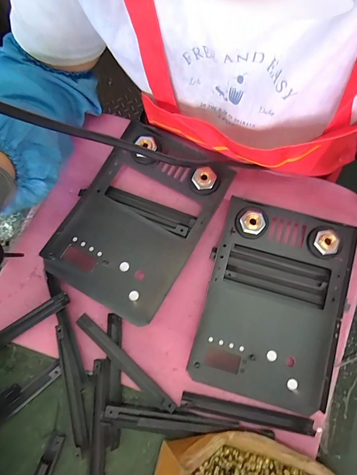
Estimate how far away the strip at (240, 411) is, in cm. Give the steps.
Opposite edges: (181, 399), (312, 428)
True size ≈ 15.2 cm
Size in the image = sqrt((312 - 181)^2 + (428 - 399)^2) = 134 px
Focal length ≈ 300 px
Distance from the camera = focal length * true size / size in the image = 300 * 15.2 / 134 = 34.0 cm
